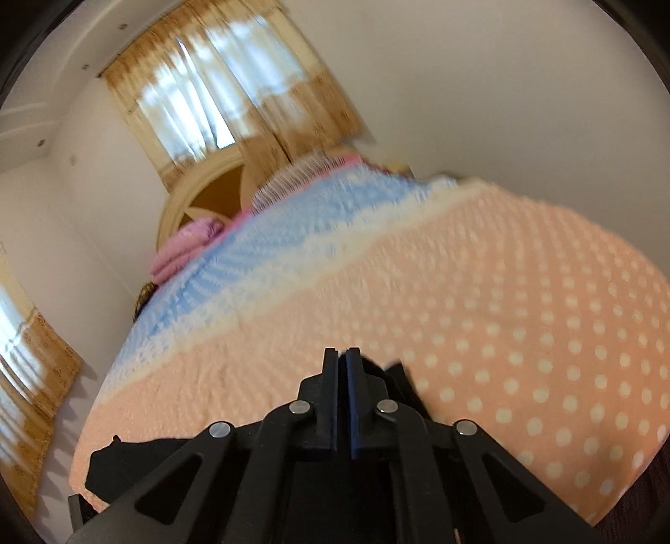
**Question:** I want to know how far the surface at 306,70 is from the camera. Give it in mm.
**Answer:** Approximately 1273 mm

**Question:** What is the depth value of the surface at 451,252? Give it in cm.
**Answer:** Approximately 26.8 cm

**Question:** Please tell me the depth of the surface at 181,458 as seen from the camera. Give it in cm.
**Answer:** Approximately 5.1 cm

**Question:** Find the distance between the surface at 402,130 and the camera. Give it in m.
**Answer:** Approximately 1.581 m

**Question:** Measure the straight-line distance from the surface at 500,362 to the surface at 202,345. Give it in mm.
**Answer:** Approximately 541 mm

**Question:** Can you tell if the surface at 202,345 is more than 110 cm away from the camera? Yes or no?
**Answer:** No

